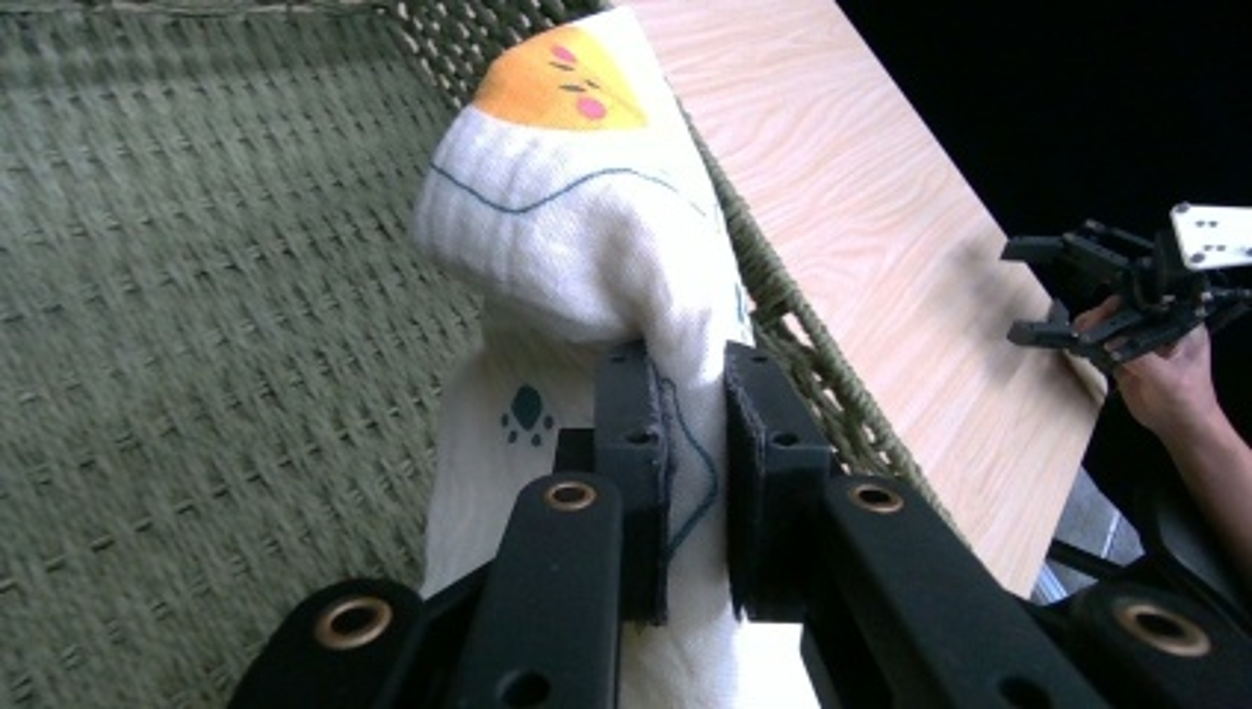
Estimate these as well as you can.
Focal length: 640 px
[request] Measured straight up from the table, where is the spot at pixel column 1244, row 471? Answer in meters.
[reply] 0.074 m.
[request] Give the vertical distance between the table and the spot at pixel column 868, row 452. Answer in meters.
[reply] 0.107 m.
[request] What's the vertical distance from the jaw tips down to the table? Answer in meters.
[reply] 0.158 m.
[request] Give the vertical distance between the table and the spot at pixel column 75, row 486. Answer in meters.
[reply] 0.000 m.
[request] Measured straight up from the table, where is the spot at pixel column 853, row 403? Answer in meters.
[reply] 0.114 m.
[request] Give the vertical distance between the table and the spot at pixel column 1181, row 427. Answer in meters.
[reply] 0.060 m.
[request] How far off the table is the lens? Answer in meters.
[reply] 0.241 m.
